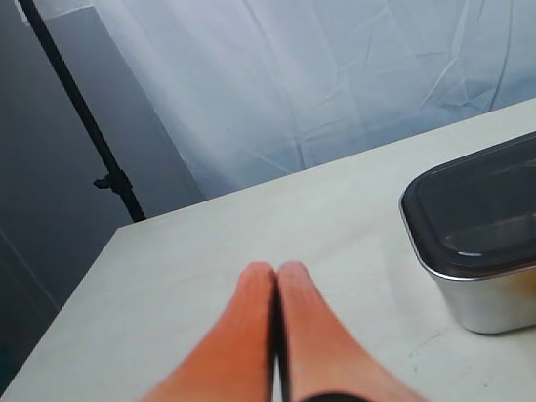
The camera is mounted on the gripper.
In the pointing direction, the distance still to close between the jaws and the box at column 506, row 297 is 16.7 cm.
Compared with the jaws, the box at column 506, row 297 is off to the right.
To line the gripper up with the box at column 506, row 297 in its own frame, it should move 15.2 cm right and 11.6 cm down.
